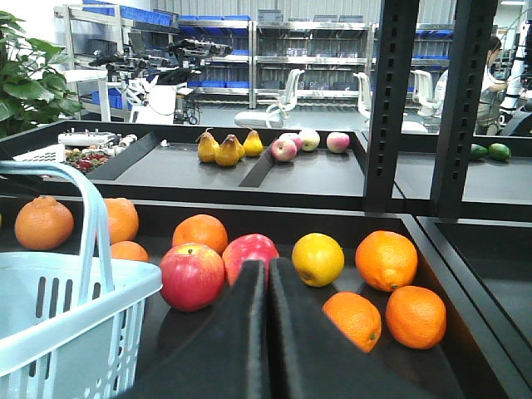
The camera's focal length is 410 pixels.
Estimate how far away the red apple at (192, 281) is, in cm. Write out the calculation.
Real span ≈ 9.5 cm
Opposite edges: (191, 242), (193, 310)
Span in the image = √((193 − 191)² + (310 − 242)²) = 68 px
Depth = focal length × real span / span in the image = 410 × 9.5 / 68 = 57.3 cm
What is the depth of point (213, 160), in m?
1.339
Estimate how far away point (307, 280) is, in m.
0.647
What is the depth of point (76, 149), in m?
1.405
